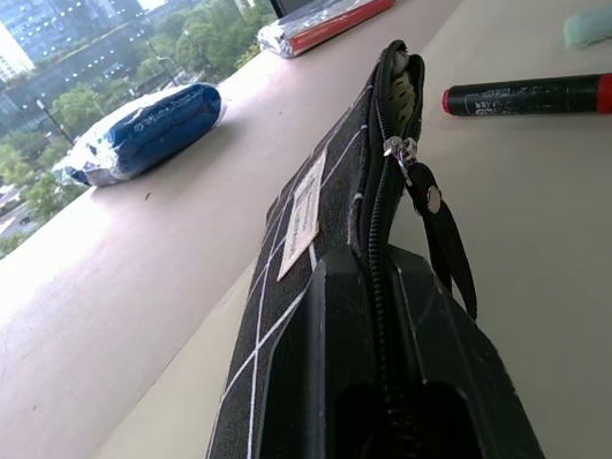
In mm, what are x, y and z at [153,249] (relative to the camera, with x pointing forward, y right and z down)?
(321, -105, 14)

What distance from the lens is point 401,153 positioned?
11.1cm

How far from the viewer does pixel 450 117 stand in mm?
282

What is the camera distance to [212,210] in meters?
0.330

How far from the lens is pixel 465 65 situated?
13.03 inches

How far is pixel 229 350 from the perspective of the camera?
7.97 inches

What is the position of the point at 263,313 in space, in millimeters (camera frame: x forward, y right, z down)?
(143, -13, 26)

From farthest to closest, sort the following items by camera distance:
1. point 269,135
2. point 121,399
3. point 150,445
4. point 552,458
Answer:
point 269,135 → point 121,399 → point 150,445 → point 552,458

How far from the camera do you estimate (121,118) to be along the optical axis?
1.517 feet

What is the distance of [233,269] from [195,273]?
0.092 feet

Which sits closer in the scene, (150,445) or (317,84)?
(150,445)

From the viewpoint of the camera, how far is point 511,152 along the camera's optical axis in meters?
0.225

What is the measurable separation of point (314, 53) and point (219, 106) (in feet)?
0.477

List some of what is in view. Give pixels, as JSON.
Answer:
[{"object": "black strap", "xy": [445, 240]}]

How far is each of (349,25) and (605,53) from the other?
0.375 m

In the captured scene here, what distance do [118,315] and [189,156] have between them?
226mm

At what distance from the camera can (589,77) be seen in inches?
8.38

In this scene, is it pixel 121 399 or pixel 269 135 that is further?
pixel 269 135
